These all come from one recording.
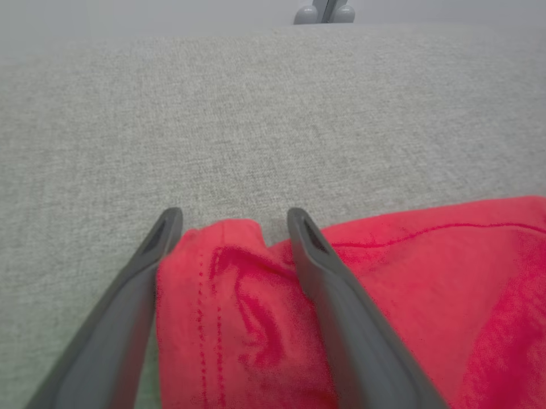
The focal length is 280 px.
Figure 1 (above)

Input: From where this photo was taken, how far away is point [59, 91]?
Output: 139 millimetres.
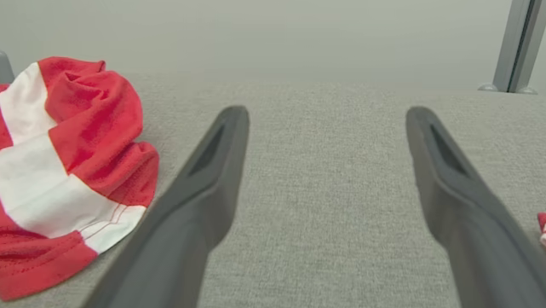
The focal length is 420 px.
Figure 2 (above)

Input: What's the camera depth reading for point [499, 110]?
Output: 385 millimetres.
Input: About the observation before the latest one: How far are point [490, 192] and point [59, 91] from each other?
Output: 225 millimetres.
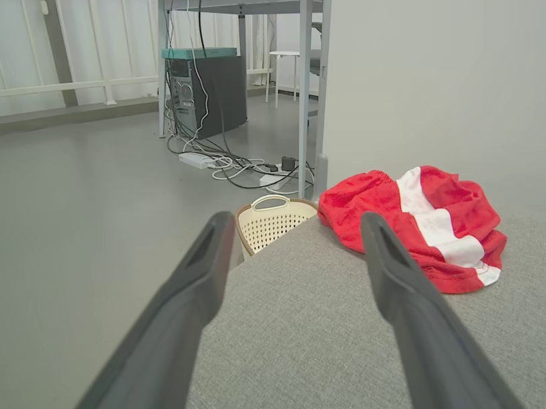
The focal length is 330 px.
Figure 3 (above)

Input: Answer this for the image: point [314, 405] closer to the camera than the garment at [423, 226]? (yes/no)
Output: Yes.
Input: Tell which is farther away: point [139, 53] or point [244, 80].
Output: Point [139, 53].
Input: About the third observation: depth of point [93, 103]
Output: 2663 millimetres.
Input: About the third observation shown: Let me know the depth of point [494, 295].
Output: 285 millimetres.
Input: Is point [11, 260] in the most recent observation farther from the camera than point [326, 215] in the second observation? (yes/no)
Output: Yes.
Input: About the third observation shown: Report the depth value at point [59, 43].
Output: 2345 millimetres.
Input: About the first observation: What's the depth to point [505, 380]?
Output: 92 millimetres.
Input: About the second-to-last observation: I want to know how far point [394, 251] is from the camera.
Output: 247 millimetres.
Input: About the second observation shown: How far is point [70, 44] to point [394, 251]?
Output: 799 millimetres.
